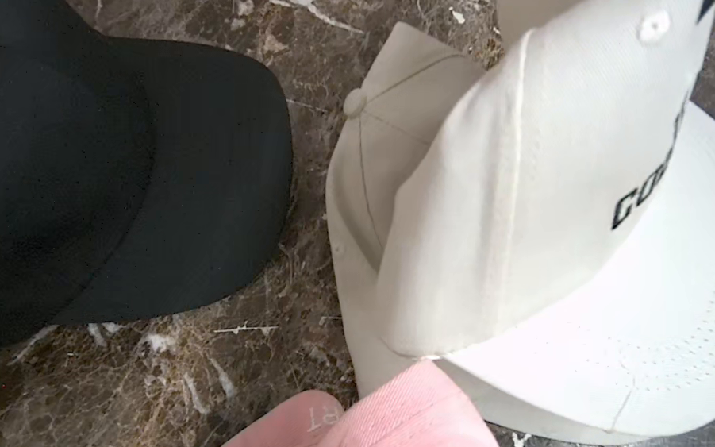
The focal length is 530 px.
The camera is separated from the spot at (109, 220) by 274 millimetres.
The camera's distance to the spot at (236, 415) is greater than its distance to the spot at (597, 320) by 79 millimetres.
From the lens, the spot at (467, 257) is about 169 millimetres away.
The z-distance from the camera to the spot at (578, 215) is 169 millimetres.
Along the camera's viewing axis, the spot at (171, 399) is 279 millimetres out.
